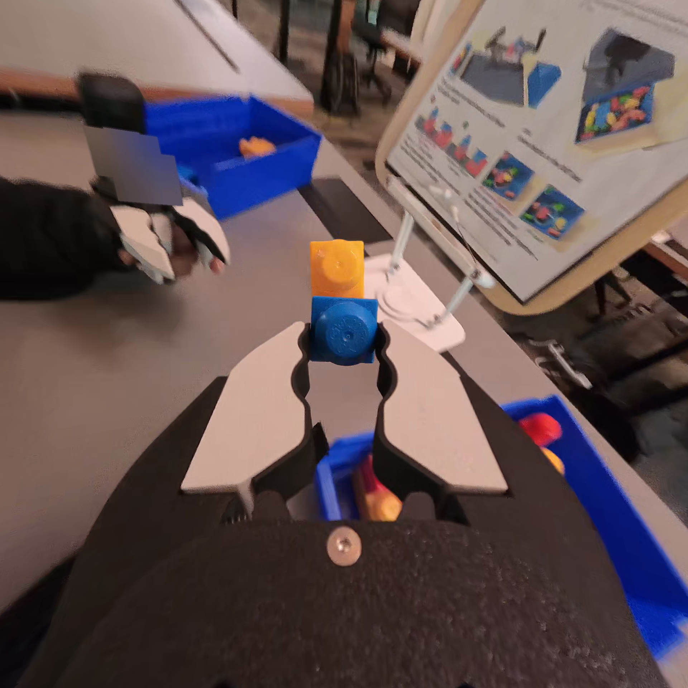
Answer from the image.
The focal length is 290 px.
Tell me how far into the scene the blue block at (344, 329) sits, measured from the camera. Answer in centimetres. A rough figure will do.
12 cm
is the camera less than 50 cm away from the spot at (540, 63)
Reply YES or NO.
YES
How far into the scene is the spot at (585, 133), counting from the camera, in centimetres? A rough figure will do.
26 cm
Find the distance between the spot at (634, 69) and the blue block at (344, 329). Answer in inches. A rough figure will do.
14 in
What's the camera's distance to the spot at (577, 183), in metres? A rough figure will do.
0.27 m
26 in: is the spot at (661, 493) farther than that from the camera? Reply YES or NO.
YES
